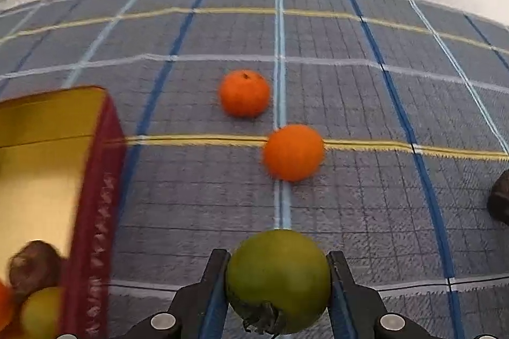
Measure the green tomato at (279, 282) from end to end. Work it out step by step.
True size ≈ 3.4 cm
Edges: (227, 298), (329, 267)
Size in the image = √((329 - 227)² + (298 - 267)²) = 107 px
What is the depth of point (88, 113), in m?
0.203
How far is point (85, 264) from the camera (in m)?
0.133
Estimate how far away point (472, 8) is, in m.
0.701
